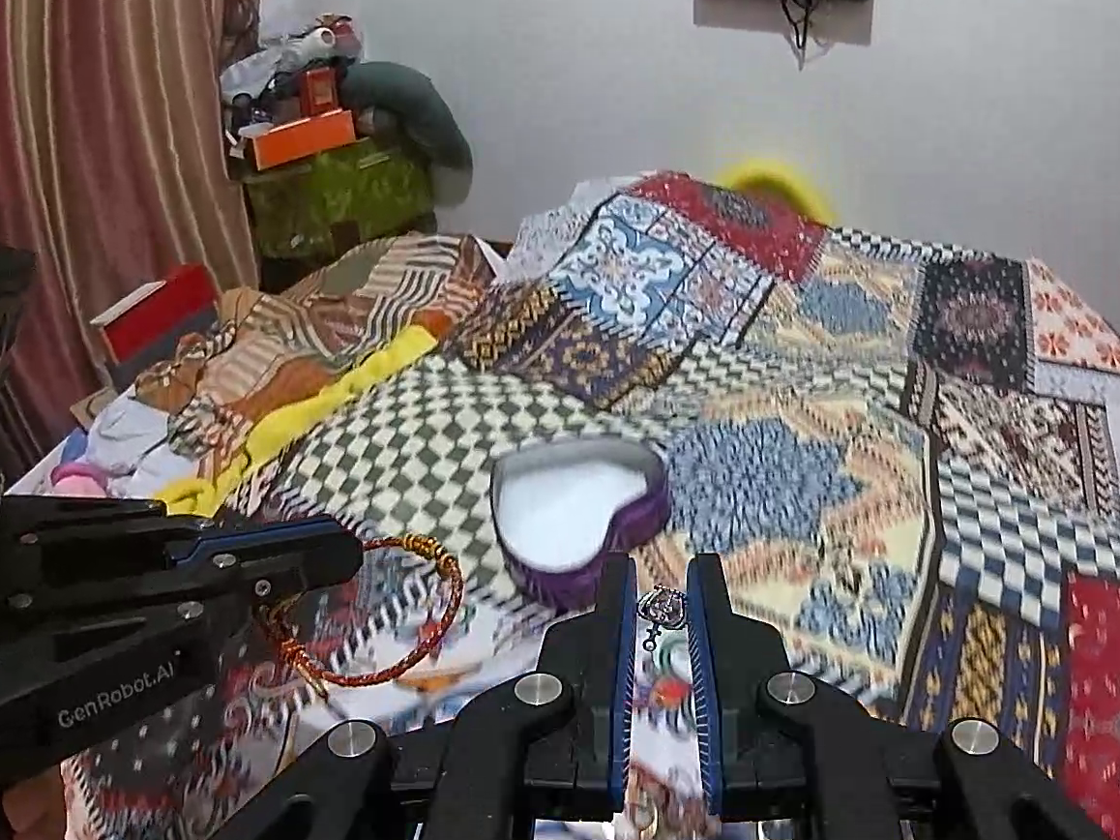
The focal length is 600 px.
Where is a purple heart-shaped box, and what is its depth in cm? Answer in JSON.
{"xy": [574, 500], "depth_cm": 32.5}
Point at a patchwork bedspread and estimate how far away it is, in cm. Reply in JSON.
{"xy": [929, 469], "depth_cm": 36.8}
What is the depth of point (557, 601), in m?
0.294
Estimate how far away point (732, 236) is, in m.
0.710
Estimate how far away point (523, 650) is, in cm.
27.0
